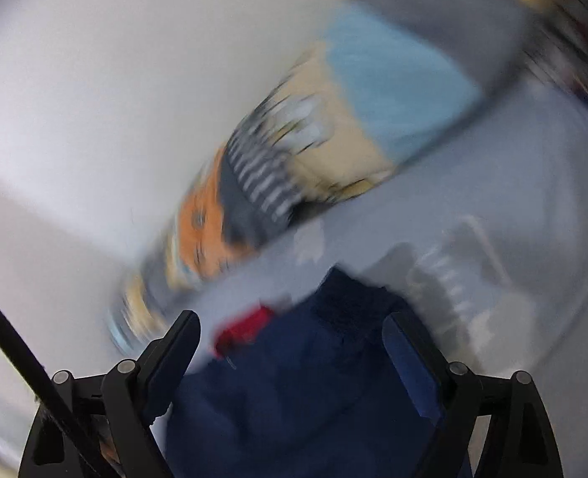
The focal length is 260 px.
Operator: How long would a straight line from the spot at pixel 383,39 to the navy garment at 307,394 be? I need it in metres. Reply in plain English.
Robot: The Euclidean distance from the spot at pixel 383,39 to the navy garment at 307,394 measures 0.388 m.
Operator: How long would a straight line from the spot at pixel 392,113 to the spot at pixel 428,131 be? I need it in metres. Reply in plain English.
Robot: The Euclidean distance from the spot at pixel 392,113 to the spot at pixel 428,131 measures 0.042 m.
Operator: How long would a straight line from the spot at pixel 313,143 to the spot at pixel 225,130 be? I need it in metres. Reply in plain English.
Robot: The Euclidean distance from the spot at pixel 313,143 to the spot at pixel 225,130 measures 0.664 m.
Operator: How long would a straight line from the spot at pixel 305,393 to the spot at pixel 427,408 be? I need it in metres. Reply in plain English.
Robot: The Euclidean distance from the spot at pixel 305,393 to the spot at pixel 427,408 measures 0.196 m.
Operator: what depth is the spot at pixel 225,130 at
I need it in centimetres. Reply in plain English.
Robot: The distance between the lens and the spot at pixel 225,130 is 83.9 cm.
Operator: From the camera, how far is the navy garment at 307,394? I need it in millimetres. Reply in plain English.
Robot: The distance from the camera to the navy garment at 307,394 is 223 mm.
